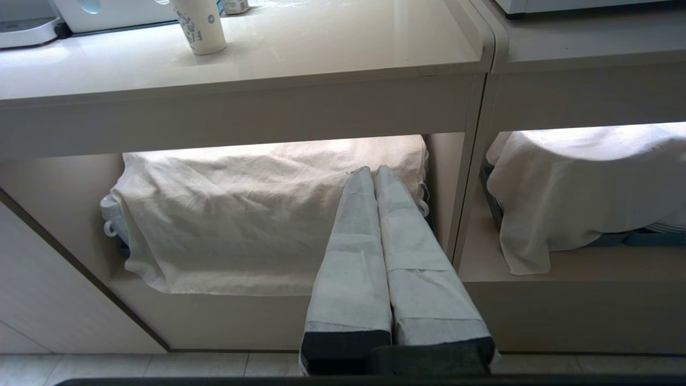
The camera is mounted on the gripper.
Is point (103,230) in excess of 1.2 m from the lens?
no
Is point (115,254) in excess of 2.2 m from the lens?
no
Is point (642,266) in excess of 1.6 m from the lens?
no
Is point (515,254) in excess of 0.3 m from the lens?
yes
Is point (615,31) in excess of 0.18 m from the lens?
yes
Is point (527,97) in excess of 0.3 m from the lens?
yes
